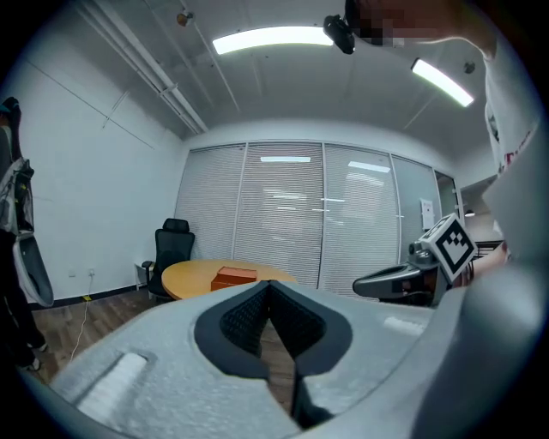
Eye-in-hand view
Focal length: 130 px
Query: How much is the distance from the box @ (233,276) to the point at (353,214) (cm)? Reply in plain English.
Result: The straight-line distance between the box @ (233,276) and the point at (353,214) is 147.9 centimetres.
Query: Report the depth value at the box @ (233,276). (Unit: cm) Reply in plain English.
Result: The box @ (233,276) has a depth from the camera of 72.4 centimetres.
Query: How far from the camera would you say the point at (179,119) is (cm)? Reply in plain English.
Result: The point at (179,119) sits 177.8 centimetres from the camera.
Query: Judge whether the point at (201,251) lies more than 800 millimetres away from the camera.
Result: Yes
